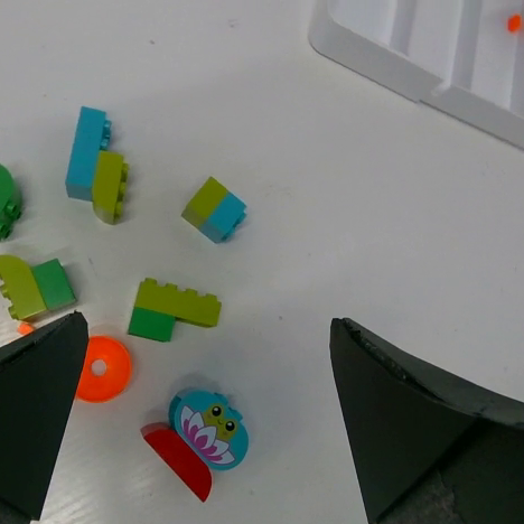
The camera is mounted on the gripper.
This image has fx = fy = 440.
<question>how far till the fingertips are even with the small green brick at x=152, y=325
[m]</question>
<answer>~0.091 m</answer>
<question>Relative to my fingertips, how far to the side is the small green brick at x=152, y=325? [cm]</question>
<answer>4.7 cm left</answer>
